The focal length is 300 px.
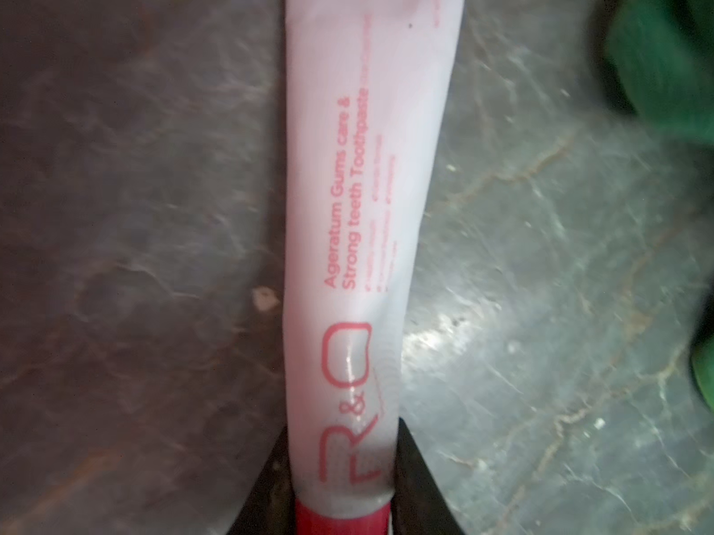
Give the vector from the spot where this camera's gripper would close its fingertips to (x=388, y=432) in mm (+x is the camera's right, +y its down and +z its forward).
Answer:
(13, -9, -15)

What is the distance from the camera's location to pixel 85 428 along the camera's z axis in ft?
0.28

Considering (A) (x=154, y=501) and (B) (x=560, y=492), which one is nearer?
(A) (x=154, y=501)

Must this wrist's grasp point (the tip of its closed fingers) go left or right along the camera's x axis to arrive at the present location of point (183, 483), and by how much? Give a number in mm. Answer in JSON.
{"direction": "left", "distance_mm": 50}

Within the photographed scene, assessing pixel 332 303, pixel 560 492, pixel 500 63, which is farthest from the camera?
pixel 560 492

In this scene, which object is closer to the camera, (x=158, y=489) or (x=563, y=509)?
(x=158, y=489)

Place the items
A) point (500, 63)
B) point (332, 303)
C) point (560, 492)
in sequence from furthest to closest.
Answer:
point (560, 492) > point (500, 63) > point (332, 303)

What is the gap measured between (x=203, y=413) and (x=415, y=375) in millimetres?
69

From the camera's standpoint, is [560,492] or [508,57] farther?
[560,492]

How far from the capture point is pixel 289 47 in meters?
0.08

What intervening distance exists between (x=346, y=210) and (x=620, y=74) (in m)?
0.10

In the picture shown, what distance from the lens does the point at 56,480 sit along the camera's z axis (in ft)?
0.28

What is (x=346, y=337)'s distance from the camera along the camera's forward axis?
75 millimetres

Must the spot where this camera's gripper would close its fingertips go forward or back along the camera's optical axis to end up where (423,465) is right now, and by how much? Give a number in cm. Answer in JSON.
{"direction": "back", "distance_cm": 2.0}

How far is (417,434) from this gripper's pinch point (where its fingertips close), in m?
0.03

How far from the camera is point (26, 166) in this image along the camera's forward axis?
0.245ft

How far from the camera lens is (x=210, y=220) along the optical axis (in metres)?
0.09

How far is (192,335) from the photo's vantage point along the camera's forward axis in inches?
3.46

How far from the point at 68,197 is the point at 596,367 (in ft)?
0.60

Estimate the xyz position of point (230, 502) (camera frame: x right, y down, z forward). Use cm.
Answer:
(-4.1, 7.1, 9.6)

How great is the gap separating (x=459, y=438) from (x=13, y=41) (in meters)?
0.17

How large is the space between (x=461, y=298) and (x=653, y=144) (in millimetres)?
89

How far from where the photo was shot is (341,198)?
0.08m

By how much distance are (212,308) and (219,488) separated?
0.06 meters

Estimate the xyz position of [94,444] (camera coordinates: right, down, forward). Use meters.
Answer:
(-0.078, 0.049, 0.085)

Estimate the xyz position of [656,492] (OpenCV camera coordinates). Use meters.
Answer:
(0.126, 0.089, 0.134)

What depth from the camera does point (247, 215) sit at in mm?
87
